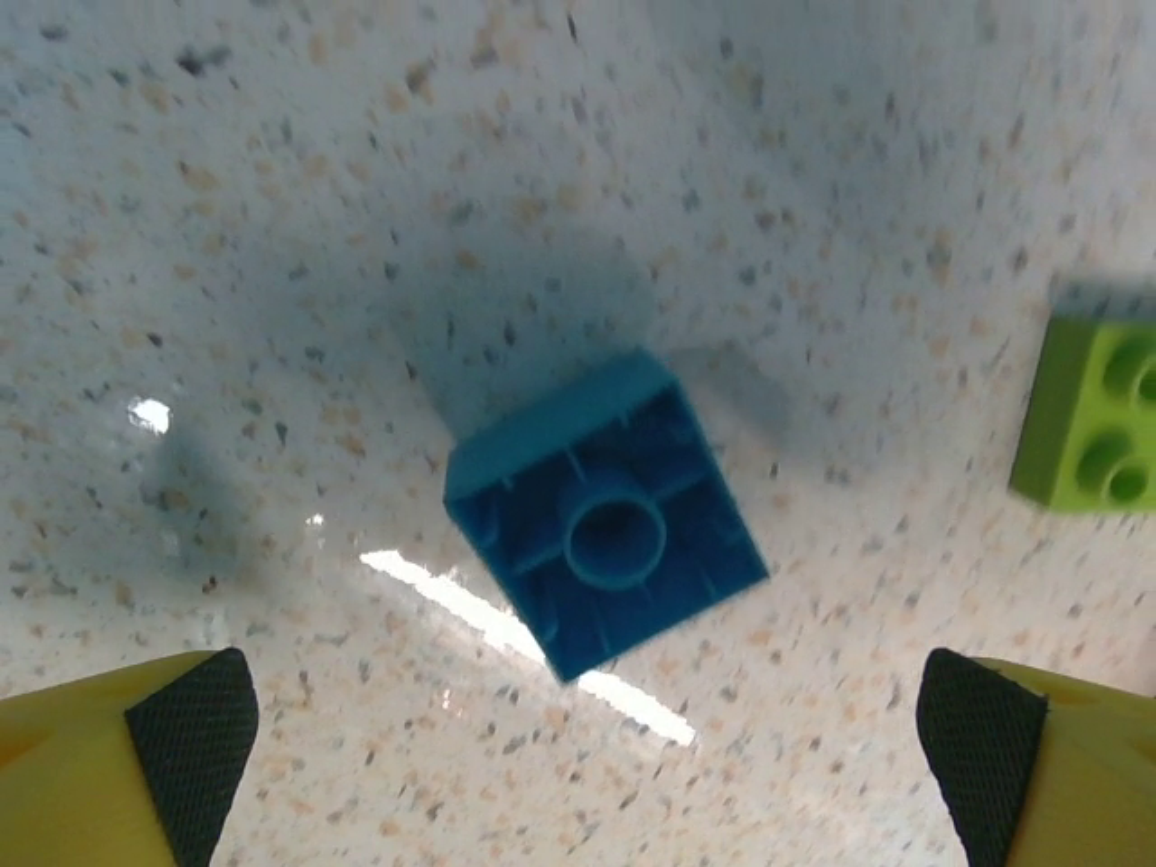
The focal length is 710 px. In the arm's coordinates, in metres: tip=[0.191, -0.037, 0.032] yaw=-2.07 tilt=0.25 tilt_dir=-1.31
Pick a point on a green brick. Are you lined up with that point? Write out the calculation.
Green brick: pixel (1086, 459)
Where the gripper would land: (585, 682)
Offset right in the image ~ 0.082 m
Offset up in the image ~ 0.022 m
Image right, in the arm's axes = (cos(yaw), sin(yaw)) = (cos(-2.07), sin(-2.07)) = (-0.479, -0.878)
Image up, in the arm's axes = (-sin(yaw), cos(yaw)) = (0.878, -0.479)
Move = offset right * image right + offset up * image up = 0.082 * (-0.479, -0.878) + 0.022 * (0.878, -0.479) = (-0.020, -0.083) m
New position = tip + move = (0.191, -0.037) + (-0.020, -0.083) = (0.171, -0.120) m
Length of the move = sqrt((-0.020)**2 + (-0.083)**2) = 0.085 m
Lined up (within 0.02 m)? 0.085 >= 0.02, so no
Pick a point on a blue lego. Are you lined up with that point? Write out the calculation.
Blue lego: pixel (591, 501)
Where the gripper would land: (585, 682)
Offset right in the image ~ 0.000 m
Offset up in the image ~ 0.026 m
Image right, in the arm's axes = (cos(yaw), sin(yaw)) = (cos(-2.07), sin(-2.07)) = (-0.479, -0.878)
Image up, in the arm's axes = (-sin(yaw), cos(yaw)) = (0.878, -0.479)
Move = offset right * image right + offset up * image up = 0.000 * (-0.479, -0.878) + 0.026 * (0.878, -0.479) = (0.023, -0.012) m
New position = tip + move = (0.191, -0.037) + (0.023, -0.012) = (0.214, -0.049) m
Length of the move = sqrt(0.023**2 + (-0.012)**2) = 0.026 m
Lined up (within 0.02 m)? 0.026 >= 0.02, so no
